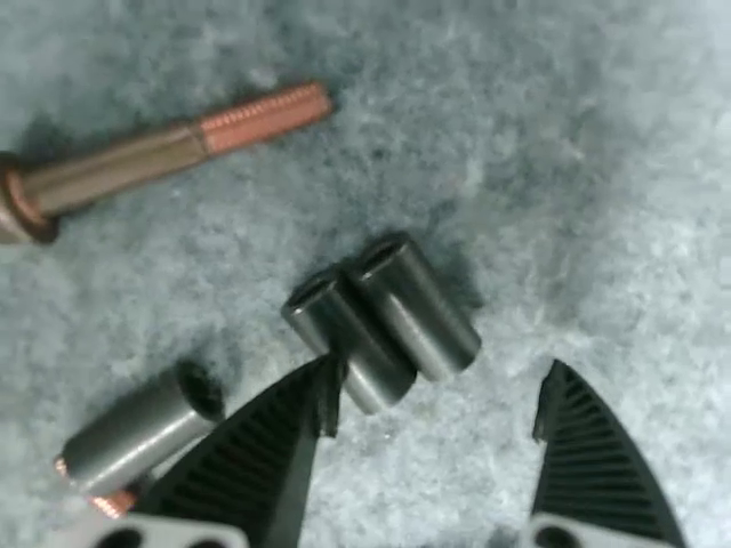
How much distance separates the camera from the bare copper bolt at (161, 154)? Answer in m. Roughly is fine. 0.11m
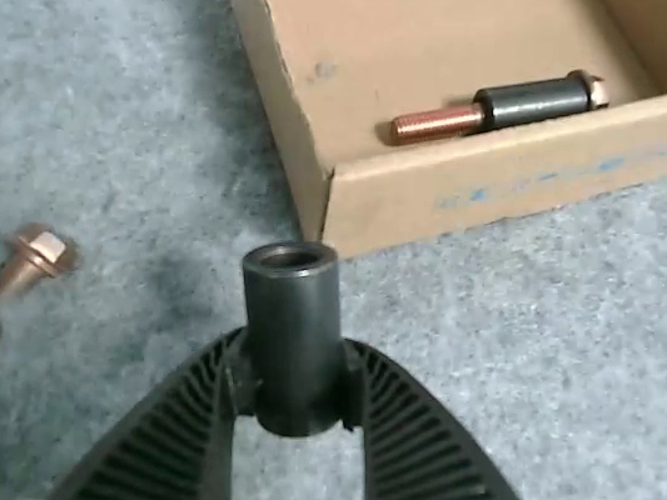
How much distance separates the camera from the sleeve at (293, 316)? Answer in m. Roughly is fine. 0.11m
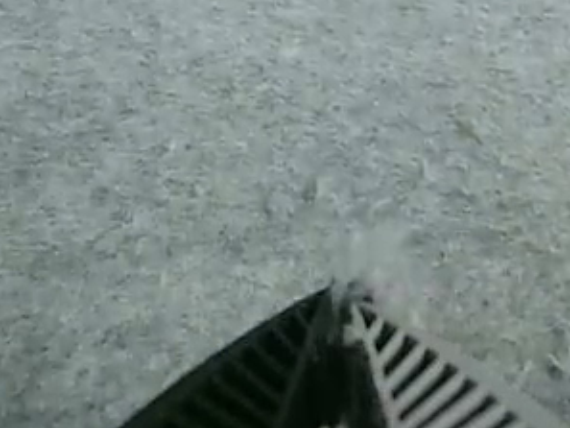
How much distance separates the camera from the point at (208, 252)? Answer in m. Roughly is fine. 0.27m
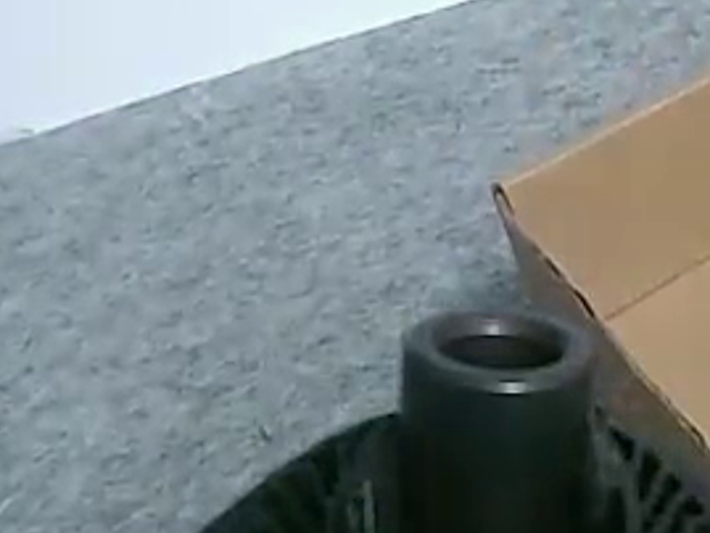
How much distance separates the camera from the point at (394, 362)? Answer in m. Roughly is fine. 0.31m
